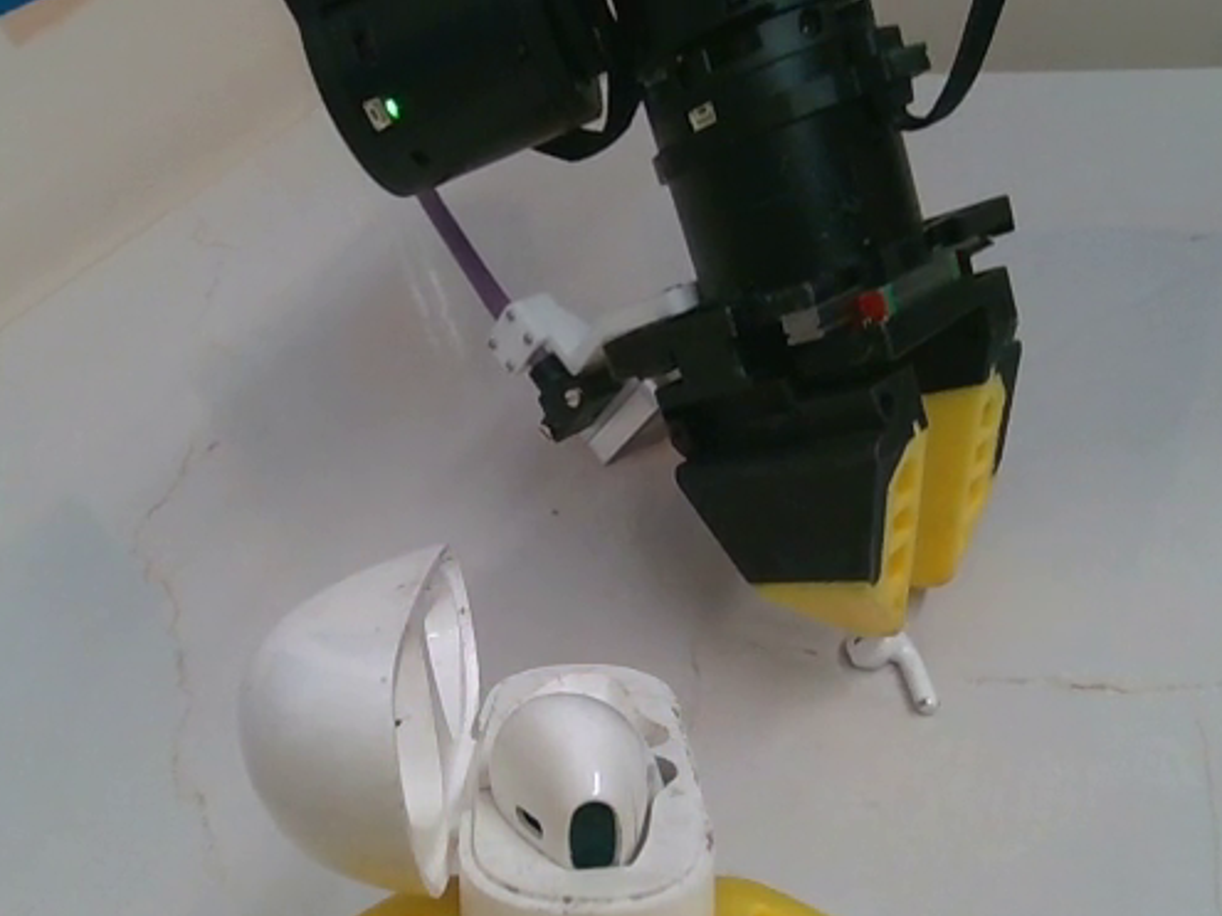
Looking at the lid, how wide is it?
1.9 centimeters
